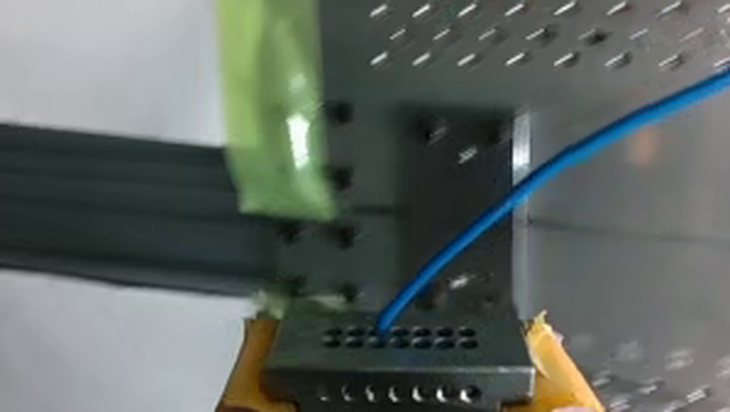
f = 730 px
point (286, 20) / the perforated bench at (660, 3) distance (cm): 16
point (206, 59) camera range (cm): 36
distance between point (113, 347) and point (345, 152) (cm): 19
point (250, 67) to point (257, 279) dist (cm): 11
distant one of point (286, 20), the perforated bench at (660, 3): point (286, 20)
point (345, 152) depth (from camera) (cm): 34
